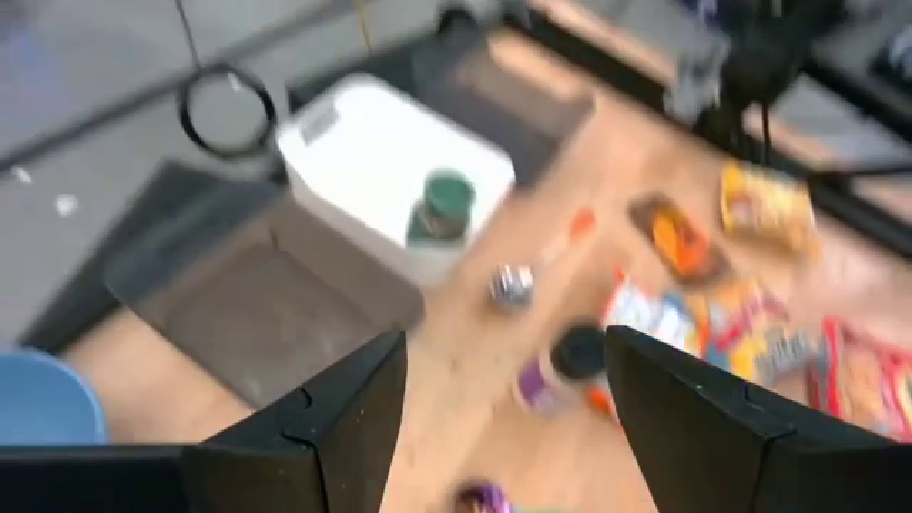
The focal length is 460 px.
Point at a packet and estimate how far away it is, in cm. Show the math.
Location: (767, 211)
Edges: (721, 193), (814, 218)
Apparent span = √((814 − 721)² + (218 − 193)²) = 96 px
Physical span ≈ 12.1 cm
Depth = focal length × physical span / apparent span = 460 × 12.1 / 96 = 58.0 cm
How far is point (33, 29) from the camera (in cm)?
165.3
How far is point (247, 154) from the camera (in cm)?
153.1
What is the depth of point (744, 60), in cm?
60.7
